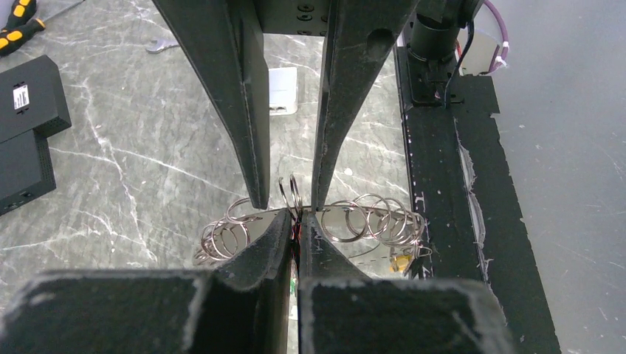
<question>Say the depth of the spot at pixel (171, 264).</question>
<answer>37.2 centimetres.</answer>
<question>Which of the spot at pixel (308, 223) and the spot at pixel (80, 181) is at the front, depth-wise?</question>
<answer>The spot at pixel (308, 223).</answer>
<question>Along the viewing direction, how far away is the spot at pixel (306, 105)?</question>
<answer>45.9 centimetres.</answer>
<question>Please compare the spot at pixel (315, 50) and the spot at pixel (477, 245) and say which is nearer to the camera.</question>
<answer>The spot at pixel (477, 245).</answer>
<question>Tell me the distance from the camera to the spot at pixel (518, 25).</question>
<answer>48.3 centimetres.</answer>
<question>Measure the spot at pixel (171, 264) to the spot at pixel (308, 223), straight line.</question>
<answer>31.2 centimetres.</answer>
